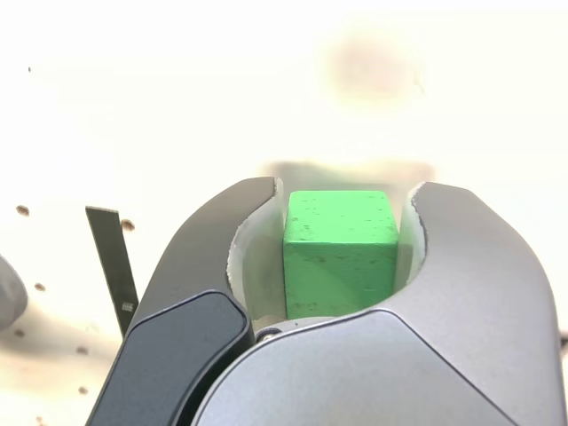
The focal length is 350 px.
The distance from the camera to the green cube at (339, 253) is 11.0 cm.
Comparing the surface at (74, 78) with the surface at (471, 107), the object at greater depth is the surface at (74, 78).
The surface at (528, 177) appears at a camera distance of 13.2 cm.
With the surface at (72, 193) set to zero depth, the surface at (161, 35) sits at -5.2 cm.
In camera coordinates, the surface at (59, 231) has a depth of 19.8 cm.
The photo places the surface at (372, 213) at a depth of 12.1 cm.
